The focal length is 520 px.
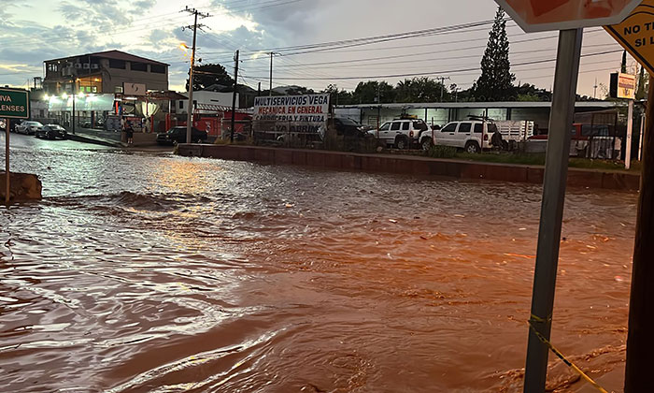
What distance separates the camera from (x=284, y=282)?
219 inches

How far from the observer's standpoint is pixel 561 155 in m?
1.90

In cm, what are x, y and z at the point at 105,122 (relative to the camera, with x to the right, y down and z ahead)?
(-2273, -761, 5347)

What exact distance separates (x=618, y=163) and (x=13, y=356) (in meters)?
19.6

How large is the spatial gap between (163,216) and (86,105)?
181 ft

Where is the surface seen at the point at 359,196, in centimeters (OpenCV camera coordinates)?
(82, -1, 1327)

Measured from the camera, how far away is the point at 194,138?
40.5 meters

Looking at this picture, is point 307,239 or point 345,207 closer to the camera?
point 307,239

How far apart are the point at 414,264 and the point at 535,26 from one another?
472 cm

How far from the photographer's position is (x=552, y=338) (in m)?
4.04

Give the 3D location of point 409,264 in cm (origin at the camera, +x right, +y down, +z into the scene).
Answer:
(102, 84, 645)

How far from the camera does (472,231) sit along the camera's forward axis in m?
8.80

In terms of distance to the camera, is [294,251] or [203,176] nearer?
[294,251]

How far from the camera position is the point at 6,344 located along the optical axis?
12.2ft

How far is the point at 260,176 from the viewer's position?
18266mm

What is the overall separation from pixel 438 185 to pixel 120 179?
968 cm

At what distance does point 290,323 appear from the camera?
14.3ft

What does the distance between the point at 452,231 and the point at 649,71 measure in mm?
6720

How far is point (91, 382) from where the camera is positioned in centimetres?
322

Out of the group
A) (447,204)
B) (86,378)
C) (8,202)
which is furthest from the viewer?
(447,204)

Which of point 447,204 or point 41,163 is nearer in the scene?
point 447,204

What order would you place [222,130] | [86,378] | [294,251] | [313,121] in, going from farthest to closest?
[222,130] > [313,121] > [294,251] > [86,378]

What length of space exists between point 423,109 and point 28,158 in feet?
111
